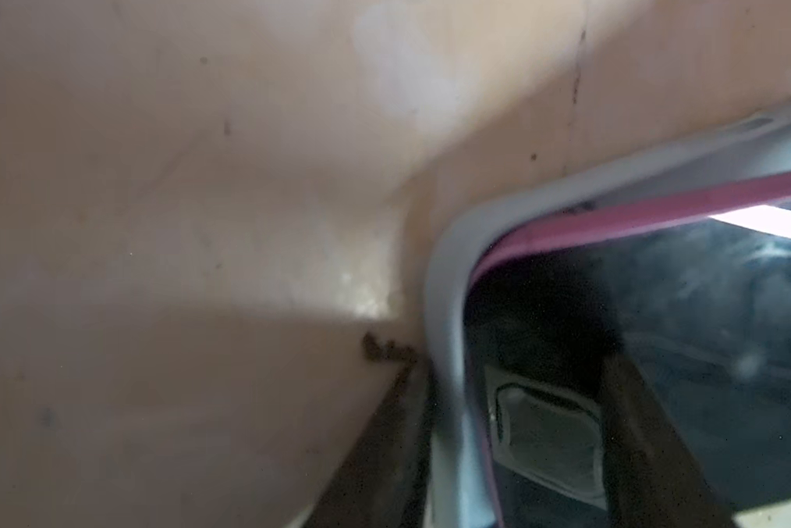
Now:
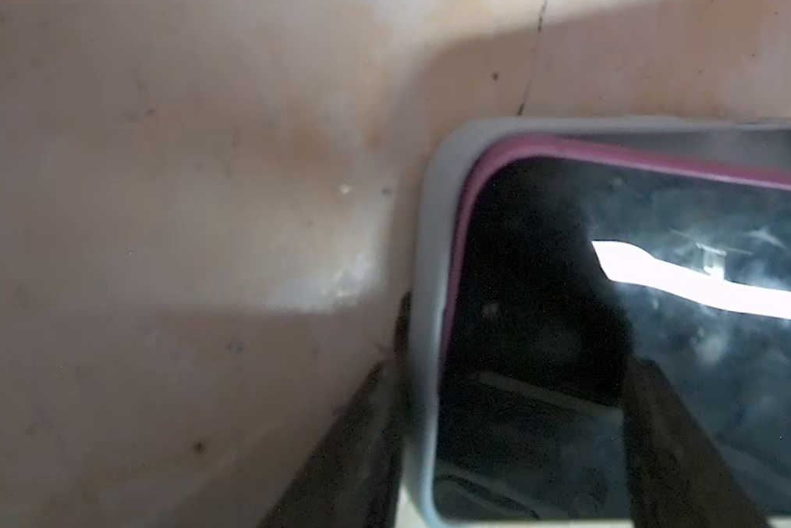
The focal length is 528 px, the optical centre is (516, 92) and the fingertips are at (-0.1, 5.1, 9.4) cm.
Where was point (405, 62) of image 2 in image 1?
[445, 167]
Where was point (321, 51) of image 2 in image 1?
[366, 175]
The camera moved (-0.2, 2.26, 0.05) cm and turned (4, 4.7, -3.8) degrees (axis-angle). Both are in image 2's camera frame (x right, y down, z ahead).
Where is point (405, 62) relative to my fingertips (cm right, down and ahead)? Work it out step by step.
Same point in image 1: (445, 167)
Lens distortion: small
With the camera's turn undone = (445, 167) rotated by (-4, -4.7, 3.8) degrees = (393, 200)
Disparity in y = 200 − 62 = 138 px
Pixels from centre = 200 − 92 = 108 px
Depth = (focal length × move down − pixels from centre × move ahead) ÷ disparity = (528 × 2.26 − 108 × 0.05) ÷ 138 = (1193.28 − 5.4) ÷ 138 = 1187.88 ÷ 138 = 8.6 cm
Right of the camera = (x − centre x) × depth ÷ focal length = (405 − 516) × 8.6 ÷ 528 = -1.8 cm
Down from the camera = (y − centre y) × depth ÷ focal length = (62 − 92) × 8.6 ÷ 528 = -0.5 cm
From the fingertips = (right, down, depth) − fingertips = (-1.8, -0.5, 8.6) − (-0.1, 5.1, 9.4) = (-1.7, -5.6, -0.8) cm
Would the fingertips close on that exact spot? no
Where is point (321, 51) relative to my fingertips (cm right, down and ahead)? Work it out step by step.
Same point in image 1: (366, 175)
Lens distortion: small
With the camera's turn undone = (366, 175) rotated by (-4, -4.7, 3.8) degrees = (309, 204)
Disparity in y = 204 − 51 = 153 px
Pixels from centre = 204 − 92 = 112 px
Depth = (focal length × move down − pixels from centre × move ahead) ÷ disparity = (528 × 2.26 − 112 × 0.05) ÷ 153 = (1193.28 − 5.6) ÷ 153 = 1187.68 ÷ 153 = 7.8 cm
Right of the camera = (x − centre x) × depth ÷ focal length = (321 − 516) × 7.8 ÷ 528 = -2.9 cm
Down from the camera = (y − centre y) × depth ÷ focal length = (51 − 92) × 7.8 ÷ 528 = -0.6 cm
From the fingertips = (right, down, depth) − fingertips = (-2.9, -0.6, 7.8) − (-0.1, 5.1, 9.4) = (-2.8, -5.7, -1.6) cm
Would the fingertips close on that exact spot? no
